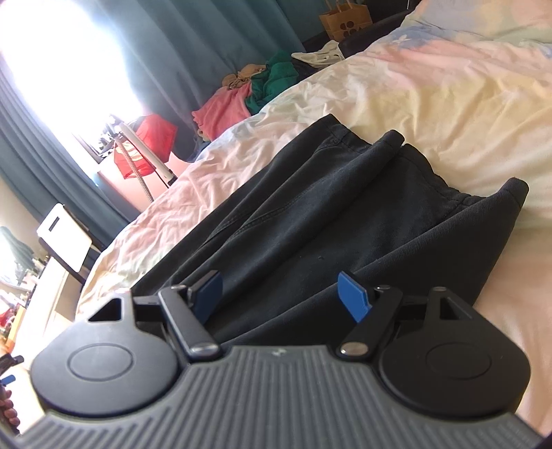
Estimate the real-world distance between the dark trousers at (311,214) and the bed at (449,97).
I'd say 14.1 inches.
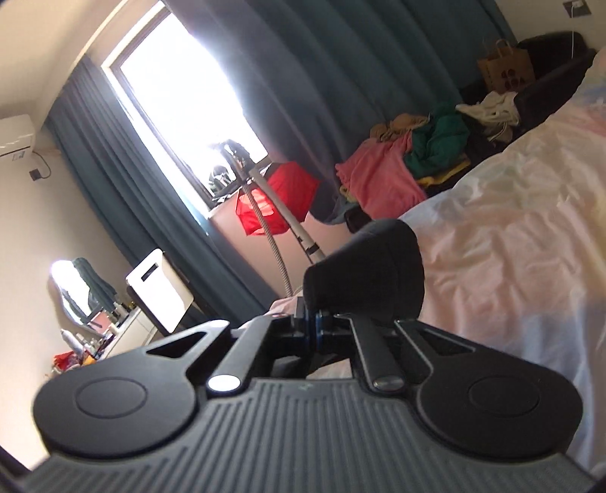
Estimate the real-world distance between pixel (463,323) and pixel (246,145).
I'd say 67.8 inches.
